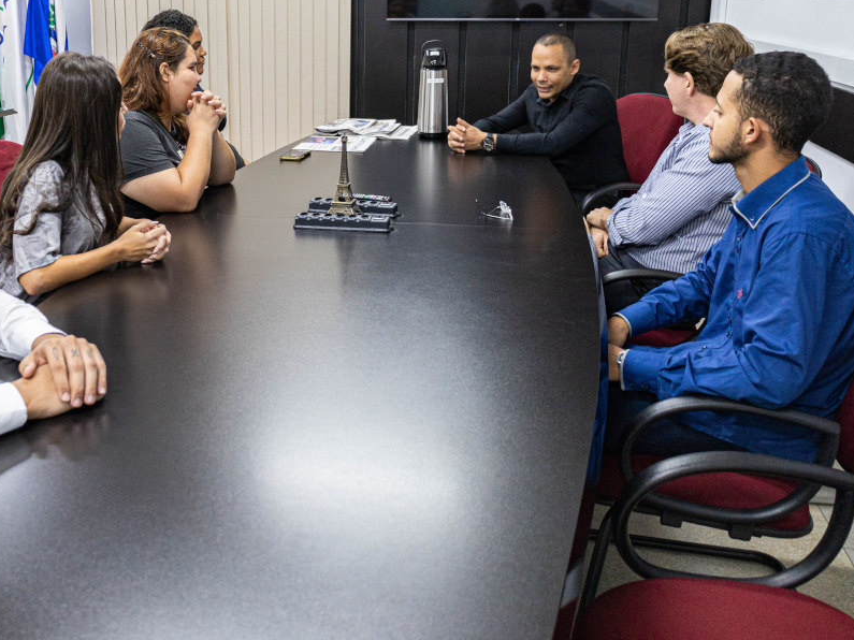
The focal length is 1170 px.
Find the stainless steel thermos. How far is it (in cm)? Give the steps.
Location: (433, 93)
Edges: (433, 137), (434, 40)
Apparent size = √((434 - 433)² + (137 - 40)²) = 97 px
True size ≈ 39.8 cm
Distance = focal length × true size / apparent size = 1170 × 39.8 / 97 = 480.1 cm
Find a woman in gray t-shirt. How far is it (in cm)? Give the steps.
Location: (70, 188)
Edges: (51, 290), (86, 56)
Apparent size = √((86 - 51)² + (290 - 56)²) = 237 px
True size ≈ 55.8 cm
Distance = focal length × true size / apparent size = 1170 × 55.8 / 237 = 275.5 cm
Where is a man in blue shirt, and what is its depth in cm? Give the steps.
Location: (756, 282)
Edges: (718, 448), (808, 57)
Apparent size = √((808 - 718)² + (448 - 57)²) = 401 px
True size ≈ 81.7 cm
Distance = focal length × true size / apparent size = 1170 × 81.7 / 401 = 238.4 cm
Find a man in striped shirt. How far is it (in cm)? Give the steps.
Location: (676, 174)
Edges: (630, 304), (723, 26)
Apparent size = √((723 - 630)² + (304 - 26)²) = 293 px
True size ≈ 83.2 cm
Distance = focal length × true size / apparent size = 1170 × 83.2 / 293 = 332.2 cm
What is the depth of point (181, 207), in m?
3.319
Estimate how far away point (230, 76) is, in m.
6.736
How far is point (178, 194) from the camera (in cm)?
328.9
